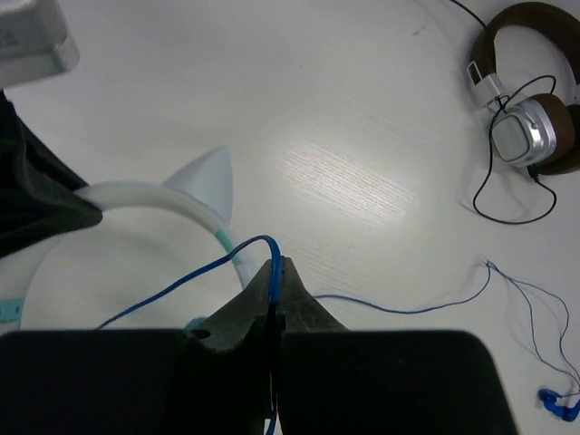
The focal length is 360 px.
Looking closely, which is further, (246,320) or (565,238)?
(565,238)

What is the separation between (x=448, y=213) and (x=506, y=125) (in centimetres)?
11.3

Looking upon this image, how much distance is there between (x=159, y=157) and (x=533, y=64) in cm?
45.9

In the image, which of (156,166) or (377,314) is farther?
(377,314)

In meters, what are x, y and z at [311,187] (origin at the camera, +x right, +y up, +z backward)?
(0.021, 0.036, -0.395)

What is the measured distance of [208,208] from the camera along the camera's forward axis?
21.8 cm

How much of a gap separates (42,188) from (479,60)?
1.434ft

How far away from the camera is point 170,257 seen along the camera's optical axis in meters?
0.370

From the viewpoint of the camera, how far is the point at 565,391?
43.1cm

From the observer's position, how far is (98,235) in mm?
360

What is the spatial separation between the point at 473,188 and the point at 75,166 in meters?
0.440

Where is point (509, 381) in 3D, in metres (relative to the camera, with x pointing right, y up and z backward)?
(0.259, -0.191, -0.421)

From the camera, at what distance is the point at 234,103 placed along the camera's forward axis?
1.265 feet

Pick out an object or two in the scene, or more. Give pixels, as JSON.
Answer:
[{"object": "thin blue cable", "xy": [181, 282]}]

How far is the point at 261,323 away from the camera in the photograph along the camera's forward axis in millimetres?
81

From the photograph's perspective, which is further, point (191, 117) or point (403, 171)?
point (403, 171)

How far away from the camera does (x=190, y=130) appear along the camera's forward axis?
0.378m

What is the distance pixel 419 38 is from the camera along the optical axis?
0.421 metres
